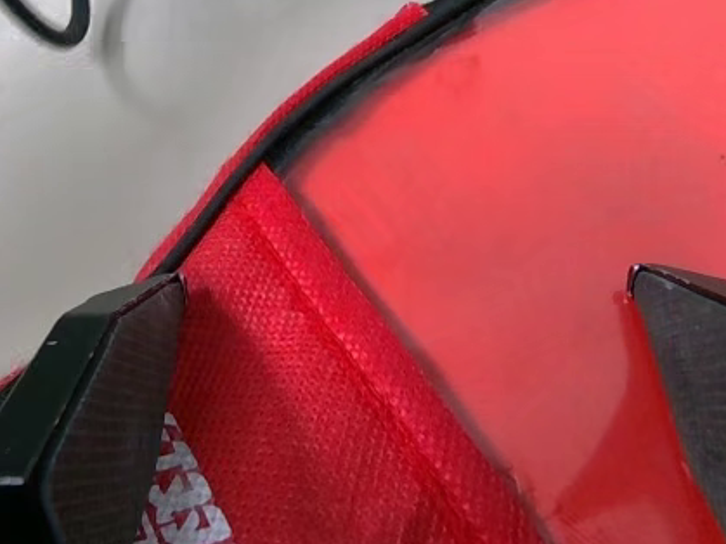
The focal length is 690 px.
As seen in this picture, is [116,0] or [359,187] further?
[116,0]

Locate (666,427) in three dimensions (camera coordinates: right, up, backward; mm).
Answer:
(42, -21, -96)

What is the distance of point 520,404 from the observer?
0.10 meters

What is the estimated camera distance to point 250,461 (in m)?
0.10

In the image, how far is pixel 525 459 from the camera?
9.6 centimetres

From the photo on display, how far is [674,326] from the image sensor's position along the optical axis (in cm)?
9.0

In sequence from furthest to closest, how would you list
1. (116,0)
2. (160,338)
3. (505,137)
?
(116,0)
(505,137)
(160,338)

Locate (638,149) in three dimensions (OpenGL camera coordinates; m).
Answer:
(0.047, 0.021, -0.117)

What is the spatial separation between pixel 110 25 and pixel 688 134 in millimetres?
130

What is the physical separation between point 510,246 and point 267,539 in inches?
2.23

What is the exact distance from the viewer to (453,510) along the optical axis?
90mm

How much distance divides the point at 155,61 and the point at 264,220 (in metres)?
0.07

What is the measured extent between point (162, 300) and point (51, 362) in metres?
0.02

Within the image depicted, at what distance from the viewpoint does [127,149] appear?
140mm

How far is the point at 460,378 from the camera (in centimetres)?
10.2

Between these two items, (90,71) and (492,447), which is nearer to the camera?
(492,447)

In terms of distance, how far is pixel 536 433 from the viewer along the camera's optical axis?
0.321 ft

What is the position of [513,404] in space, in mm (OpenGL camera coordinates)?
(22, -19, -100)

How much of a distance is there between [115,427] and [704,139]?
0.10 metres

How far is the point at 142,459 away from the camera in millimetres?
79

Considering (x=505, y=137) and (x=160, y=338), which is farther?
(x=505, y=137)

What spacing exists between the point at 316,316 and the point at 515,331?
0.03 metres

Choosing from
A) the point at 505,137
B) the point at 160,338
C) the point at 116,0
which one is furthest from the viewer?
the point at 116,0
